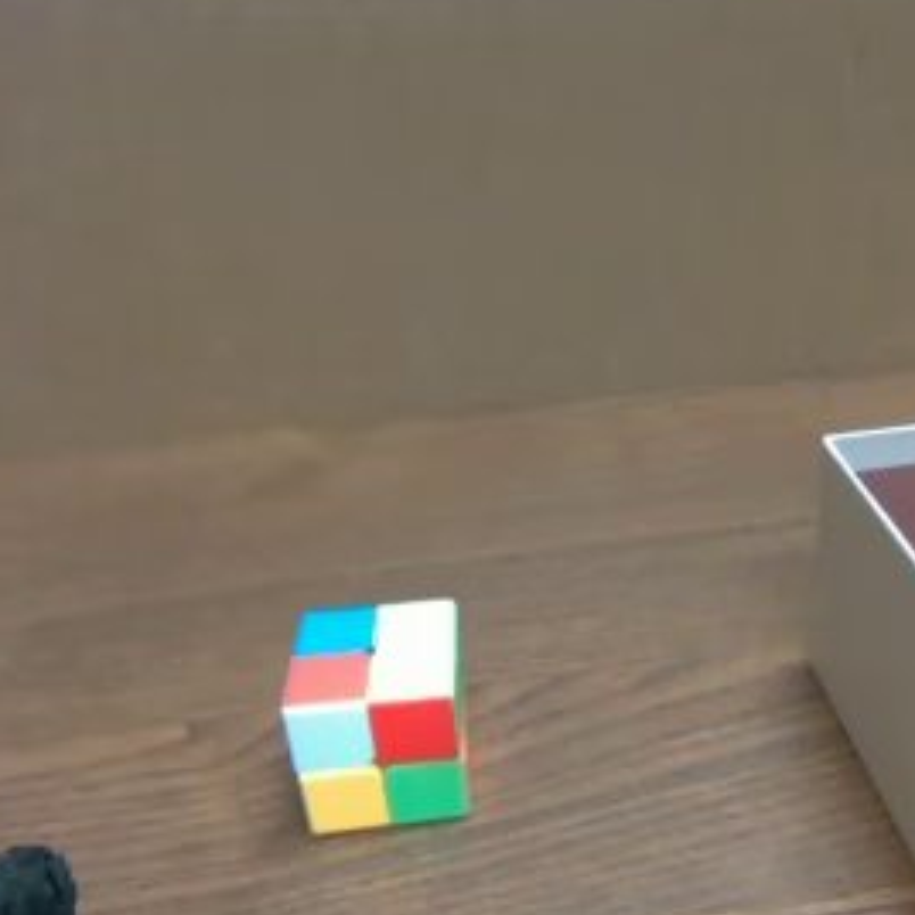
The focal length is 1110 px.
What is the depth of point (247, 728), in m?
0.384
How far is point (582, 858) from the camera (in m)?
0.327
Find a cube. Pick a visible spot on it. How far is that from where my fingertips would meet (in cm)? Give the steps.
Where the fingertips would meet: pixel (609, 905), depth ~ 9.5 cm
Cube: pixel (370, 701), depth ~ 31.5 cm
Ahead = object depth - fingertip depth = 31.5 - 9.5 = 22.0 cm
Right of the fingertips ~ -7.0 cm
Down from the fingertips ~ 2.0 cm
Distance = sqrt(ahead**2 + right**2 + down**2) = sqrt(22.0**2 + (-7.0)**2 + 2.0**2) = 23.2 cm
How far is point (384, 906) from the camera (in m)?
0.314
